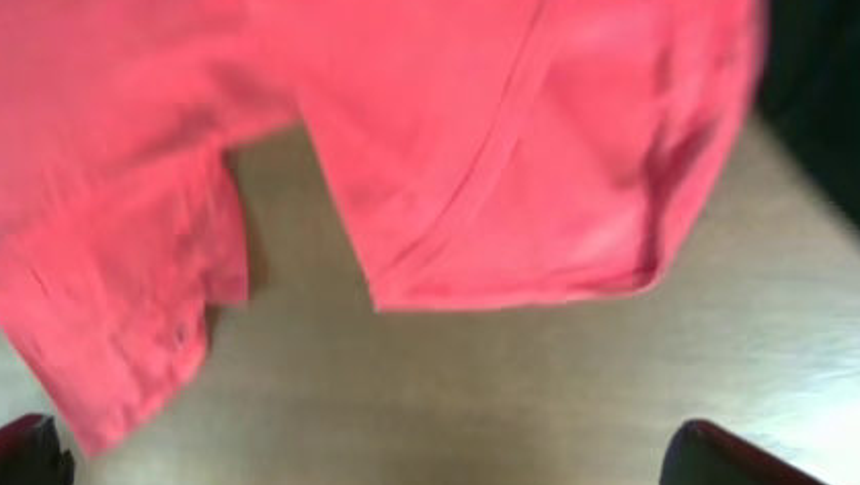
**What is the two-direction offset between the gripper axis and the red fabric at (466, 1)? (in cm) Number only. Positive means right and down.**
[+5.0, -2.7]

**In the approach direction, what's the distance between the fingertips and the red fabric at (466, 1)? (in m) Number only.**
0.276

